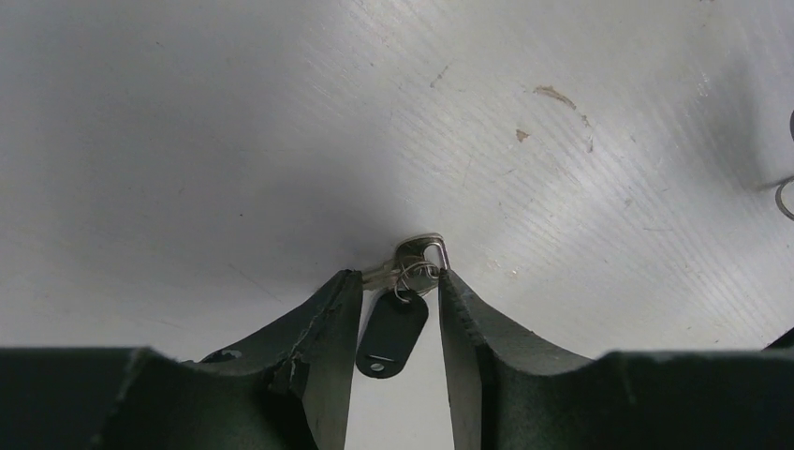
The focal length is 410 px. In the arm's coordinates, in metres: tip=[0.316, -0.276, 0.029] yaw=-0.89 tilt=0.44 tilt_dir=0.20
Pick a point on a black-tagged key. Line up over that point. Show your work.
Black-tagged key: at (421, 255)
Spot straight below the gripper: (394, 269)
Gap right in the picture ≈ 0.010 m
Gap up in the picture ≈ 0.005 m
Picture right, in the arm's axes = (cos(yaw), sin(yaw)) = (cos(-0.89), sin(-0.89)) = (0.629, -0.777)
Picture up, in the arm's axes = (-sin(yaw), cos(yaw)) = (0.777, 0.629)
Move = gap right × picture right + gap up × picture up = 0.010 × (0.629, -0.777) + 0.005 × (0.777, 0.629) = (0.010, -0.005) m
Target = tip + move = (0.316, -0.276) + (0.010, -0.005) = (0.326, -0.281) m
Distance to move = √(0.010² + (-0.005)²) = 0.011 m
Lined up before the move (within 0.02 m)? 0.011 < 0.02, so yes
